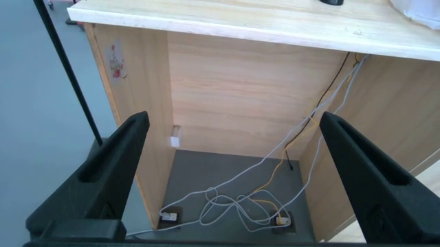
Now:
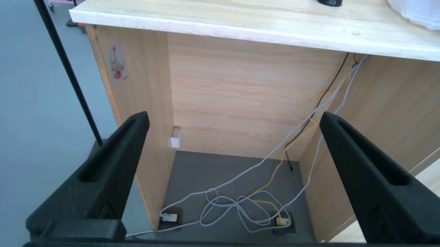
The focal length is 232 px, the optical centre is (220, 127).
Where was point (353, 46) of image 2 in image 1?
[355, 46]
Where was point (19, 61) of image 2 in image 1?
[18, 59]
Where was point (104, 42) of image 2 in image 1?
[104, 41]
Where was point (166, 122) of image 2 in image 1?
[166, 121]
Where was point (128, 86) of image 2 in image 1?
[127, 86]
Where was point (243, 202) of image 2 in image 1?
[243, 201]
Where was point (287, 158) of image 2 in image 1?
[287, 158]
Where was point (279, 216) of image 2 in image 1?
[279, 215]
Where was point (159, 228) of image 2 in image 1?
[158, 227]
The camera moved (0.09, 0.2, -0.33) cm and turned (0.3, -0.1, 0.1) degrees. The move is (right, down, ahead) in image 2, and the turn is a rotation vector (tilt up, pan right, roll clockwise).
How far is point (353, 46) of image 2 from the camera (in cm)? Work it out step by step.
In image 1: (355, 46)
Lens distortion: small
Without the rotation = (355, 46) rotated by (-0.3, 0.1, -0.1) degrees = (355, 47)
Disparity in x = 355 - 353 = 2 px, too small to triangulate
Depth ≈ 34.9 cm
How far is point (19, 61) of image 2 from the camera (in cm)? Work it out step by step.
In image 1: (18, 59)
Lens distortion: small
Without the rotation = (18, 59) rotated by (-0.3, 0.1, -0.1) degrees = (19, 61)
Disparity in x = 19 - 19 = 0 px, too small to triangulate
Depth ≈ 182.0 cm
